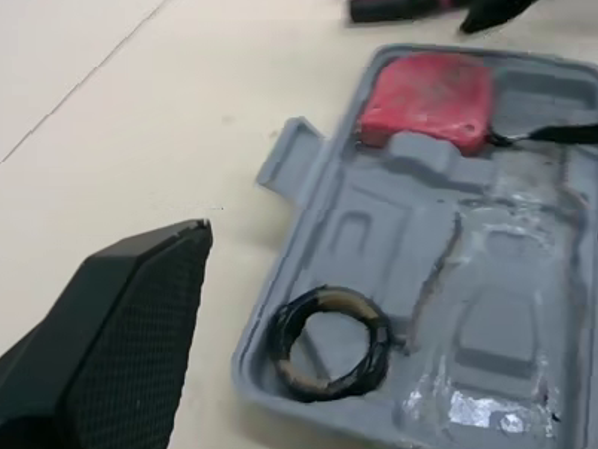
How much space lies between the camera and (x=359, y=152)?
272 millimetres

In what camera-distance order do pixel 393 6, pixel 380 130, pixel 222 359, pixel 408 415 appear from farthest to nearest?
pixel 393 6
pixel 380 130
pixel 222 359
pixel 408 415

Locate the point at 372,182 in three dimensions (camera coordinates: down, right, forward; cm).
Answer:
(-1.9, 3.2, 25.5)

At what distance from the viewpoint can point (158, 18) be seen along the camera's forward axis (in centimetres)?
42.0

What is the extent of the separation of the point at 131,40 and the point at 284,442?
306mm

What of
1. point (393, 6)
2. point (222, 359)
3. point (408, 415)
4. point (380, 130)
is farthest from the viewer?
point (393, 6)

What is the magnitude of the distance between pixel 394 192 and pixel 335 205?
0.03m

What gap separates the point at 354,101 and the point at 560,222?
0.12 m

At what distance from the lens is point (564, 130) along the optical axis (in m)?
0.25

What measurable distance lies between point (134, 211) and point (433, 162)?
0.15m

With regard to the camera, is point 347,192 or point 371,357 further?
point 347,192

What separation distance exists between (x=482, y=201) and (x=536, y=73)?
3.29 inches

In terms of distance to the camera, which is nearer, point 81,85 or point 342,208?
point 342,208

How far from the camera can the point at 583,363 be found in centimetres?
19.0

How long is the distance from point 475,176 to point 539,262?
49 millimetres

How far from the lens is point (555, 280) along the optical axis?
0.21 metres

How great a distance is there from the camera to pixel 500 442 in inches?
7.13

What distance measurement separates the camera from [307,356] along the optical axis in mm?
210

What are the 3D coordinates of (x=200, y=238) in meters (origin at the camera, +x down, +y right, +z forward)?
(0.002, -0.017, 0.102)

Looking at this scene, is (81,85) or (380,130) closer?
(380,130)

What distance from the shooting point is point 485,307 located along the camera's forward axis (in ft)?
0.69

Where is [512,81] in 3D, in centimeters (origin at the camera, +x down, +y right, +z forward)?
(-7.3, 10.8, 28.2)

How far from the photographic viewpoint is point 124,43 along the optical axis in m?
0.41
